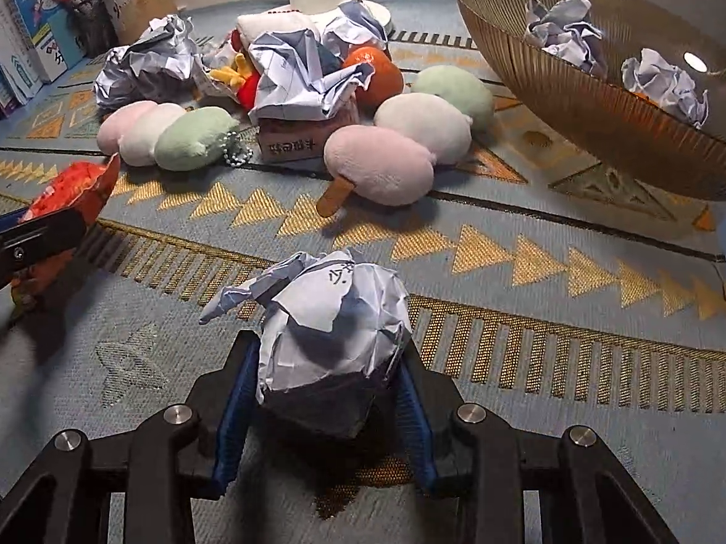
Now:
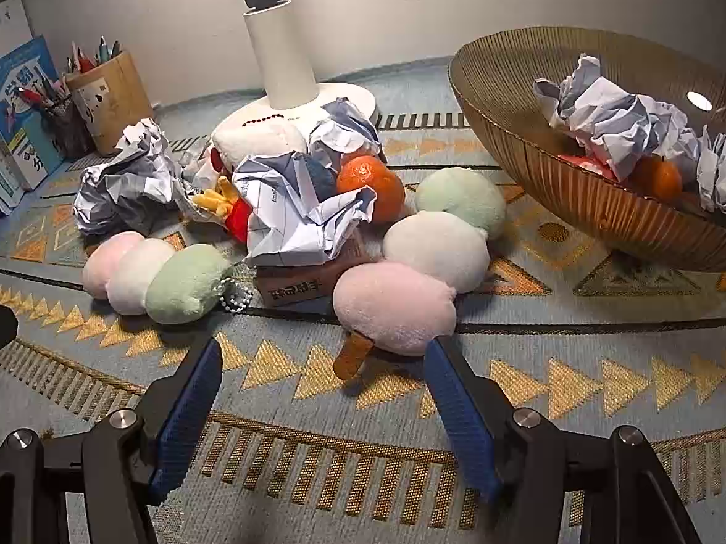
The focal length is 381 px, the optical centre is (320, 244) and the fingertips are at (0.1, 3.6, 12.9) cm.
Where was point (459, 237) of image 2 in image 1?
[446, 114]
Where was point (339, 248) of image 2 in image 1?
[335, 110]
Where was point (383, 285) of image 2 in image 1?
[370, 138]
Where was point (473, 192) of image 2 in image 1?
[464, 85]
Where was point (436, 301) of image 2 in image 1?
[416, 157]
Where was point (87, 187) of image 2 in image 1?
[110, 65]
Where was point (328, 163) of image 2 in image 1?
[337, 52]
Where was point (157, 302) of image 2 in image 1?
[166, 146]
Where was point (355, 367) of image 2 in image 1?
[336, 207]
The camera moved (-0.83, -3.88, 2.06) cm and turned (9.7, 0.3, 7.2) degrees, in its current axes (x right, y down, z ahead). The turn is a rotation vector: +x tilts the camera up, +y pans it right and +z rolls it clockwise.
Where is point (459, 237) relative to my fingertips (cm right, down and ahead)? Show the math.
In image 1: (446, 114)
Lens distortion: too large to triangulate
Estimated depth ≈ 16.4 cm
Right of the camera ≈ 6.3 cm
Down from the camera ≈ -0.3 cm
Offset = (right, down, depth) - fingertips = (6.3, -0.3, 16.4) - (0.1, 3.6, 12.9) = (6.2, -3.9, 3.5) cm
Between the fingers? no
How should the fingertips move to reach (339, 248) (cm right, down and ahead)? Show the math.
In image 1: (335, 110)
Lens distortion: too large to triangulate
Estimated depth ≈ 17.1 cm
Right of the camera = (x - centre x) · depth / focal length = (339 - 320) · 17.1 / 381 = 0.9 cm
Down from the camera = (y - centre y) · depth / focal length = (248 - 244) · 17.1 / 381 = 0.2 cm
Offset = (right, down, depth) - fingertips = (0.9, 0.2, 17.1) - (0.1, 3.6, 12.9) = (0.8, -3.4, 4.2) cm
Between the fingers? no
